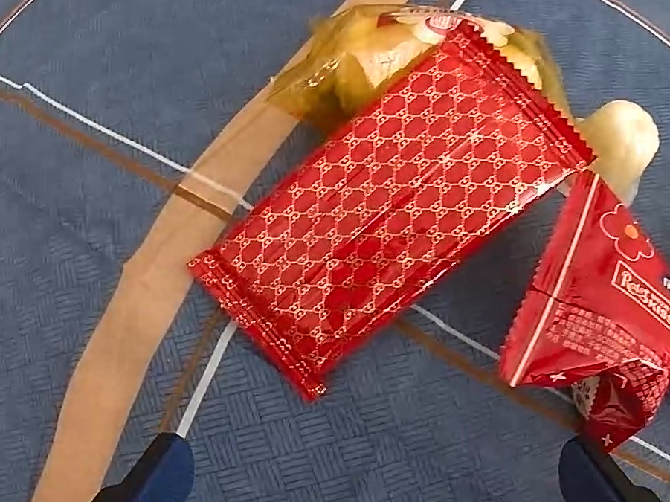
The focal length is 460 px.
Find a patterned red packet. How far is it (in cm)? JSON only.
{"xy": [459, 146], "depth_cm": 12.6}
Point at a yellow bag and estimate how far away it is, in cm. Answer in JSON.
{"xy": [368, 45], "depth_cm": 12.9}
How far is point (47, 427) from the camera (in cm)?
12.9
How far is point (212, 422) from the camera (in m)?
0.14
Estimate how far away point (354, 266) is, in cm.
13.3
